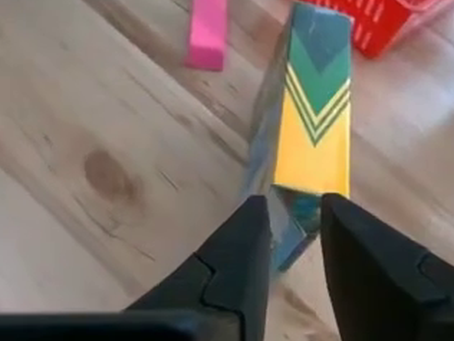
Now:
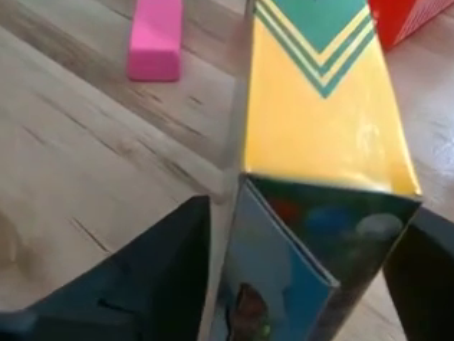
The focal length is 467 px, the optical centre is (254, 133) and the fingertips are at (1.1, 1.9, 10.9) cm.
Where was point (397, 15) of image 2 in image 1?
[382, 39]
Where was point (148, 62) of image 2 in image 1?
[202, 55]
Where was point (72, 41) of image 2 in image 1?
[144, 26]
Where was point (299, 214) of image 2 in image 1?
[292, 202]
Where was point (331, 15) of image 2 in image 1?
[326, 87]
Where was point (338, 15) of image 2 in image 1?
[330, 88]
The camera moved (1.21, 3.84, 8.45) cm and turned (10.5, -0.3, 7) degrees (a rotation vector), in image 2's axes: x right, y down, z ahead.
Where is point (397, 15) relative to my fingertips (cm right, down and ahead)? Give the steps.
In image 1: (382, 39)
Lens distortion: small
Corrected for the turn = (382, 39) rotated by (-10.5, 0.3, -7) degrees = (375, 111)
Disparity in y = 111 - 15 = 96 px
Pixels from centre = 111 - 133 = -22 px
Depth = (focal length * move down - pixels from centre * move ahead) / disparity = (467 * 3.84 - (-22) * 8.45) / 96 = (1793.28 - (-185.9)) / 96 = 1979.18 / 96 = 20.6 cm
Right of the camera = (x - centre x) * depth / focal length = (397 - 254) * 20.6 / 467 = 6.3 cm
Down from the camera = (y - centre y) * depth / focal length = (15 - 133) * 20.6 / 467 = -5.2 cm
From the fingertips = (right, down, depth) - fingertips = (6.3, -5.2, 20.6) - (1.1, 1.9, 10.9) = (5.2, -7.1, 9.7) cm
Between the fingers? no
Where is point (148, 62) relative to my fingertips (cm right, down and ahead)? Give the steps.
In image 1: (202, 55)
Lens distortion: small
Corrected for the turn = (202, 55) rotated by (-10.5, 0.3, -7) degrees = (201, 148)
Disparity in y = 148 - 62 = 86 px
Pixels from centre = 148 - 133 = 15 px
Depth = (focal length * move down - pixels from centre * move ahead) / disparity = (467 * 3.84 - 15 * 8.45) / 86 = (1793.28 - 126.75) / 86 = 1666.53 / 86 = 19.4 cm
Right of the camera = (x - centre x) * depth / focal length = (148 - 254) * 19.4 / 467 = -4.4 cm
Down from the camera = (y - centre y) * depth / focal length = (62 - 133) * 19.4 / 467 = -2.9 cm
From the fingertips = (right, down, depth) - fingertips = (-4.4, -2.9, 19.4) - (1.1, 1.9, 10.9) = (-5.5, -4.8, 8.5) cm
Between the fingers? no
